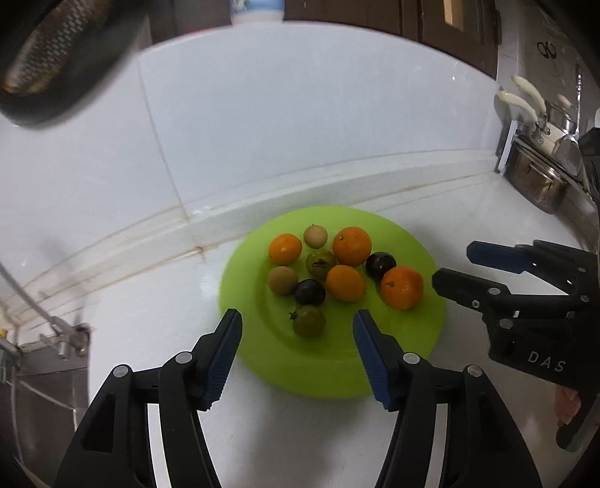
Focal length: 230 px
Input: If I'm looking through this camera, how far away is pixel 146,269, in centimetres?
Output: Roughly 26.0 cm.
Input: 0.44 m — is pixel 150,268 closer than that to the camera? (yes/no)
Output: Yes
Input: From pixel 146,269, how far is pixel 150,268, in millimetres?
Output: Around 7 mm.
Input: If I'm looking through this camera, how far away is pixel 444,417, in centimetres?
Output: It's about 12.7 cm away.
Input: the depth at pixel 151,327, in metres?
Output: The depth is 0.204 m.
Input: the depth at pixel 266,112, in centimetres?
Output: About 20.7 cm from the camera.
